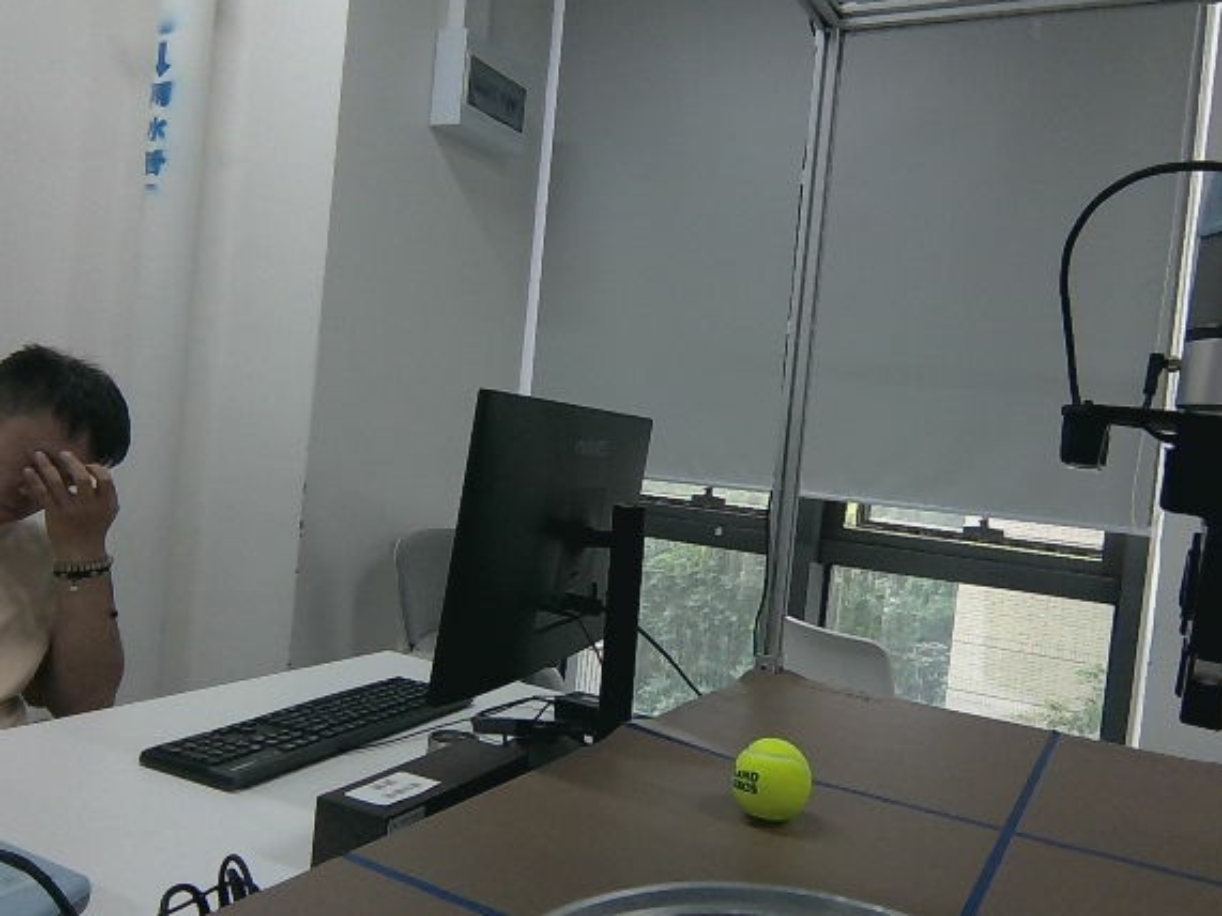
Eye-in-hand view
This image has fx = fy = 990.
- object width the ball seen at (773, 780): 0.067 metres
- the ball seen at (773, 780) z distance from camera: 0.837 metres
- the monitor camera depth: 1.139 metres
